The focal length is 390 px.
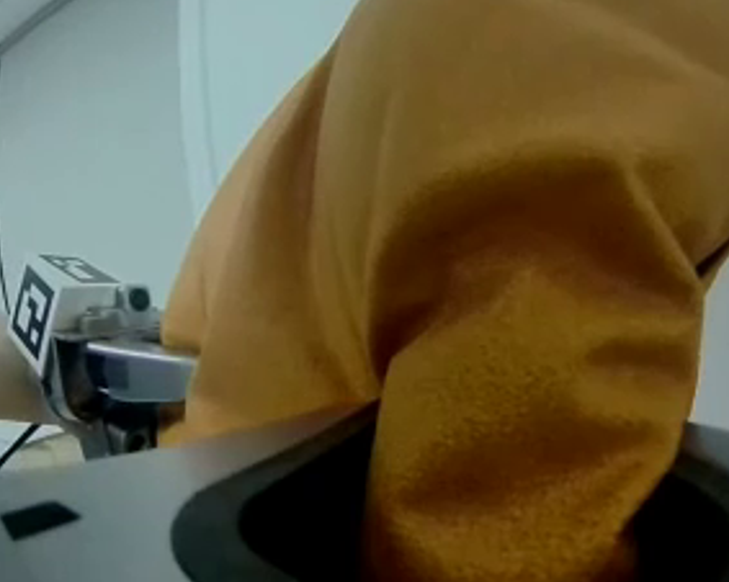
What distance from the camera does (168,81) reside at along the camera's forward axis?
4.305 ft

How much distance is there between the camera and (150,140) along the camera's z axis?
1.367m

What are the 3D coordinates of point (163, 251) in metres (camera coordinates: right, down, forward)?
(-0.717, -0.123, 1.406)

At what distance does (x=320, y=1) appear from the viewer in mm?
1007

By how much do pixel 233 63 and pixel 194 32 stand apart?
0.219 metres

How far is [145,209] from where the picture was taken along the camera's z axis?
55.57 inches

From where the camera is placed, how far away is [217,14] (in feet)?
3.664

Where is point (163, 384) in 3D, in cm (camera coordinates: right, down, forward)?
(-11.4, 5.4, 22.6)

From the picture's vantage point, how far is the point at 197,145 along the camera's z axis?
1198 mm

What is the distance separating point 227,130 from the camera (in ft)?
3.796

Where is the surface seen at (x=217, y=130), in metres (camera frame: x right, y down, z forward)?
(-0.470, -0.471, 1.168)

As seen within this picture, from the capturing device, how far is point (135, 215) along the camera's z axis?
4.701 feet

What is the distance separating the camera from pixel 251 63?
3.620 ft
